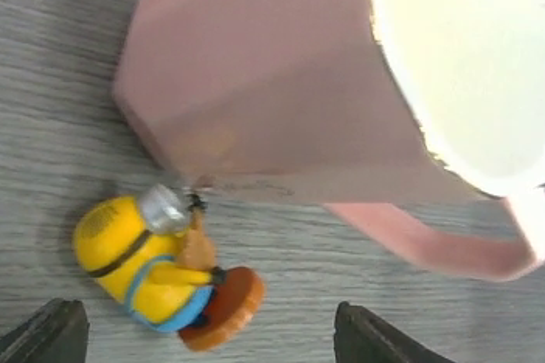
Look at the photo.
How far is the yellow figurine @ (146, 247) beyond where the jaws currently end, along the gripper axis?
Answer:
Projected onto the approach axis, the distance from the fingertips to the yellow figurine @ (146, 247) comes to 26 millimetres.
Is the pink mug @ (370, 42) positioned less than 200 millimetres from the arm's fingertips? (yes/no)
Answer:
yes
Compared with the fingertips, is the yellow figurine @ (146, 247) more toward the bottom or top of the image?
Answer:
The yellow figurine @ (146, 247) is closer to the top edge than the fingertips.
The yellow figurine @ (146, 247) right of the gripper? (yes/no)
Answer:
no
